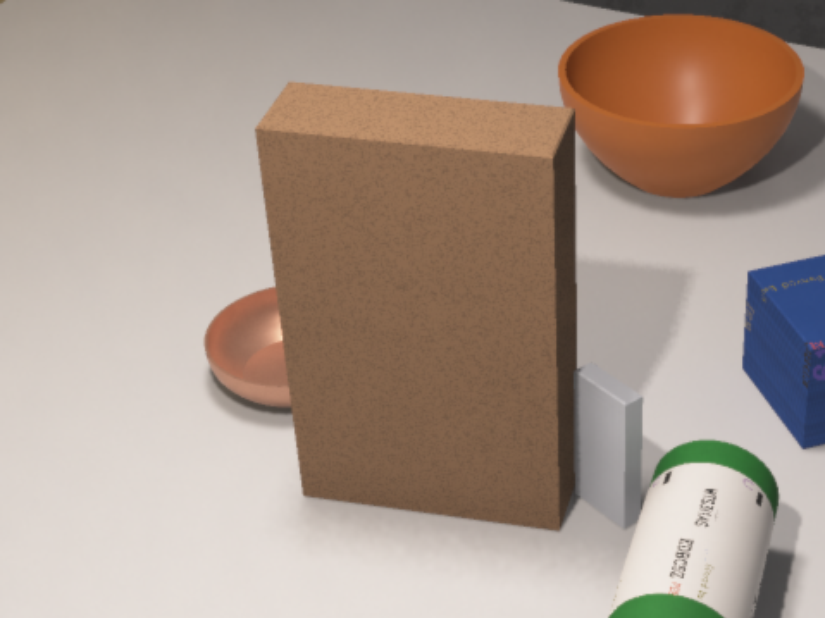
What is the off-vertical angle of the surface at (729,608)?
42°
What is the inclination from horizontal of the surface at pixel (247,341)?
39°
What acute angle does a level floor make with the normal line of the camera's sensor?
34°
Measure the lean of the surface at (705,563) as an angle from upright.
73°
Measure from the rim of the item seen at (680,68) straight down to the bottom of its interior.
2.3 inches
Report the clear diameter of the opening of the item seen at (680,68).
4.8 inches
